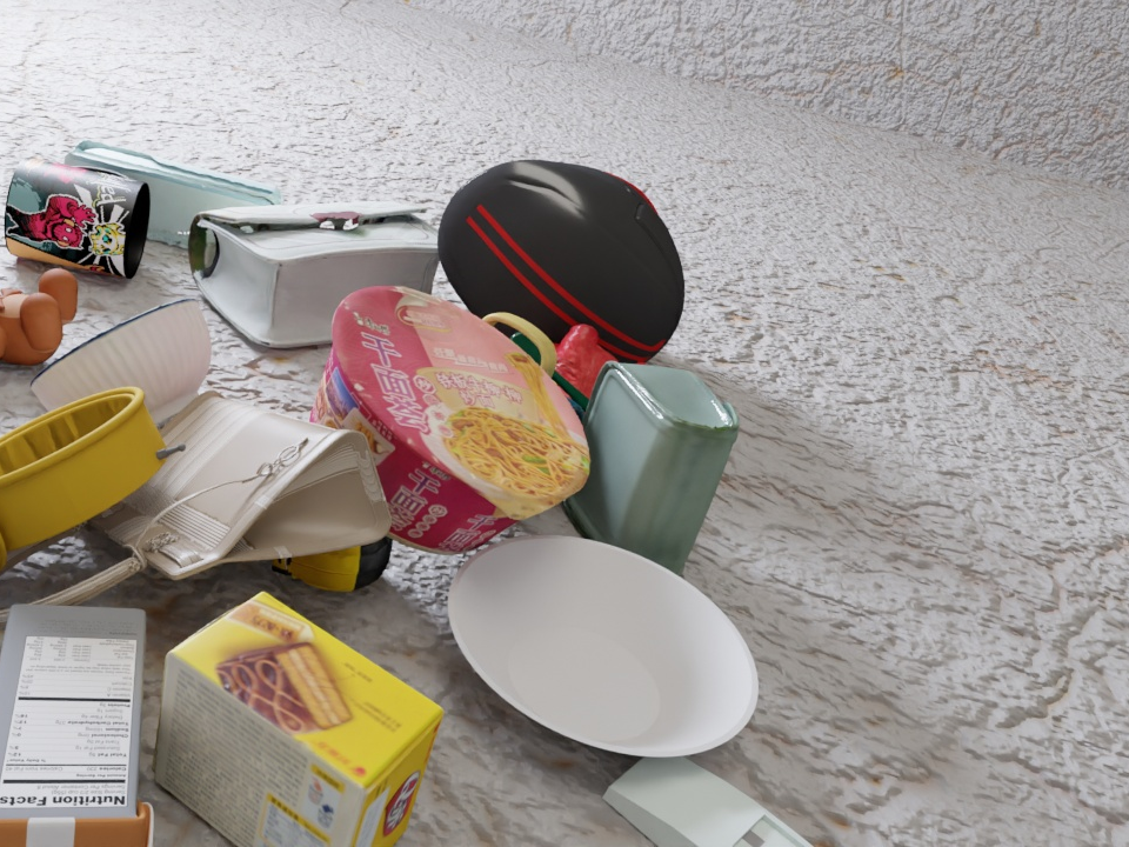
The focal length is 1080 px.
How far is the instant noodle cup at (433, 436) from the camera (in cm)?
65.5
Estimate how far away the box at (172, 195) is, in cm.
99.2
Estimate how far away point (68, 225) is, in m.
0.875
